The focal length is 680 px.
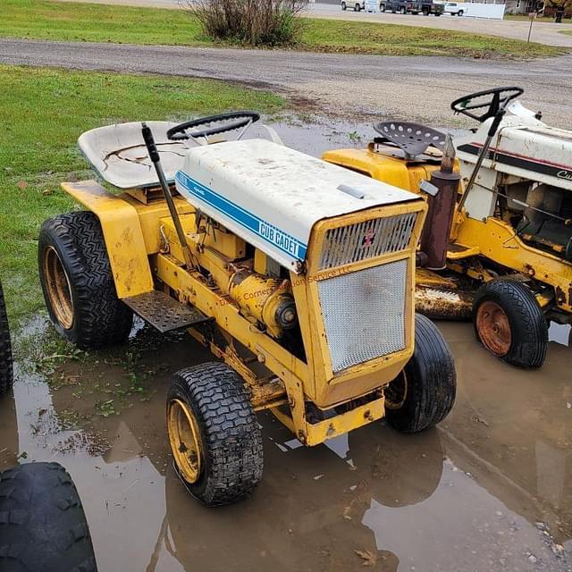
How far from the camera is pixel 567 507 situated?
11.0ft

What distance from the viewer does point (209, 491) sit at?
9.98ft

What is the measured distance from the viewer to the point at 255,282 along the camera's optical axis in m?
3.25

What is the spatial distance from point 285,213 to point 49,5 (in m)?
28.9

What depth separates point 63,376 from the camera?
4.16 metres

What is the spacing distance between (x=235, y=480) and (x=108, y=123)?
8.22 metres

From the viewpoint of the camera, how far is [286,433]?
3736mm

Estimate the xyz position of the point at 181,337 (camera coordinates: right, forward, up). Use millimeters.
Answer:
(-718, 4688, -354)

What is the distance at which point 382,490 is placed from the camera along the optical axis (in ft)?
11.0

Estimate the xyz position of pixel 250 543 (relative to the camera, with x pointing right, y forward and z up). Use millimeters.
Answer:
(-155, 2994, -1135)

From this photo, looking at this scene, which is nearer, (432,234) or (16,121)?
(432,234)

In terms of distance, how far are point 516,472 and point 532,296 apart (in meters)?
1.36

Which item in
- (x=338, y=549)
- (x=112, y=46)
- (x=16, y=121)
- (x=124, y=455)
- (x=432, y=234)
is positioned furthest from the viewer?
(x=112, y=46)

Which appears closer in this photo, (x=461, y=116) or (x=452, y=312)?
(x=452, y=312)

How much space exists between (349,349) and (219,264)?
3.21 ft

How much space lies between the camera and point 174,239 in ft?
13.3

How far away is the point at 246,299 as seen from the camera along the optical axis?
3258 mm

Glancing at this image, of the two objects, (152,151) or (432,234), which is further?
(432,234)

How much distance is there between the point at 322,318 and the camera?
2836 millimetres

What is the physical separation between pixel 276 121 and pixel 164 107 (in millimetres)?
1948

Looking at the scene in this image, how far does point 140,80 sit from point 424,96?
584 cm

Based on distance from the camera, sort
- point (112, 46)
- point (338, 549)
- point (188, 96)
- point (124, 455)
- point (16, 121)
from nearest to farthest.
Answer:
point (338, 549), point (124, 455), point (16, 121), point (188, 96), point (112, 46)

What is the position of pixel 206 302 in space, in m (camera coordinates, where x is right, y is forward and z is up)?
(-0.44, 3.74, -0.09)
